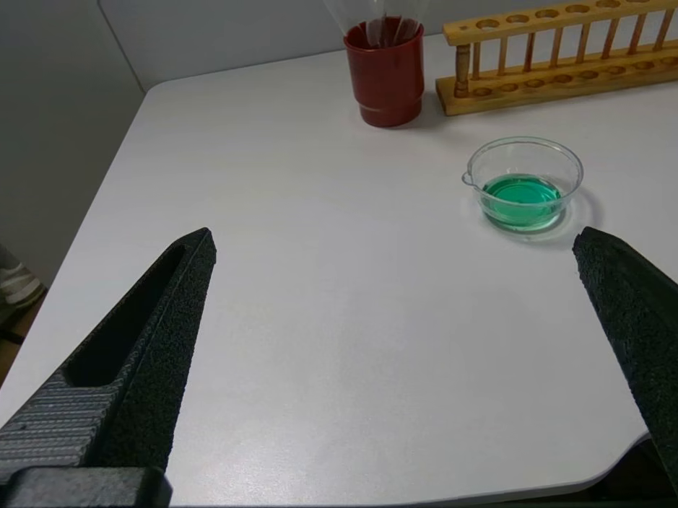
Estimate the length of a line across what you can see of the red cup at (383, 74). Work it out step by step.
True span: about 7.3 cm
Endpoints: (351, 74), (422, 74)
Span in pixels = 422 - 351 = 71 px
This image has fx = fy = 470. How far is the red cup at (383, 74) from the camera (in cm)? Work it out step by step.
Depth = focal length * true span / span in pixels = 470 * 7.3 / 71 = 48.3 cm
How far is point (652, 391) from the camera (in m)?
0.089
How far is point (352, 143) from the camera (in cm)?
49.0
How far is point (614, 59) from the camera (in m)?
0.501
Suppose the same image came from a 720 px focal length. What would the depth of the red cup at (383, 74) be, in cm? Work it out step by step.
Depth = focal length * true span / span in pixels = 720 * 7.3 / 71 = 74.0 cm
